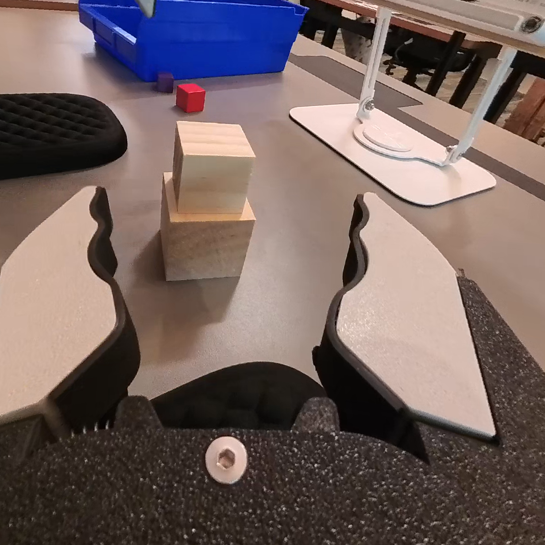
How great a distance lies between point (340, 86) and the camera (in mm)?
587

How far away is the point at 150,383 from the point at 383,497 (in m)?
0.151

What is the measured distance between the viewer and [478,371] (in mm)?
74

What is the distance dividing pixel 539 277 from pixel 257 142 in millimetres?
280

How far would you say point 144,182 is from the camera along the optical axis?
11.26 inches

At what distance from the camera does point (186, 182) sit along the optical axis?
0.593 ft

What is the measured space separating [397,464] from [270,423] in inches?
4.64

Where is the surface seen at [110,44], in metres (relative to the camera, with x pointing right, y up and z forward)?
(-0.233, 0.327, 0.441)

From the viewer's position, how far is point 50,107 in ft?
0.975

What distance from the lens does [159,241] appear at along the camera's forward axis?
24.7 centimetres

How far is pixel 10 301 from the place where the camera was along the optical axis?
7.4 centimetres

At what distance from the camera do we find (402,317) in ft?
0.269

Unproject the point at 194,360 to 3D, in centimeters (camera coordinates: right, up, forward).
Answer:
(-4.3, -4.5, 19.6)

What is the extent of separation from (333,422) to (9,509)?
4.6cm

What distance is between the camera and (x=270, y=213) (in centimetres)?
29.9

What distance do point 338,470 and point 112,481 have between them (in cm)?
3.0

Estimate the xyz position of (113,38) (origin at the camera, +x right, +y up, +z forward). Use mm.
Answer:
(-215, 314, 413)
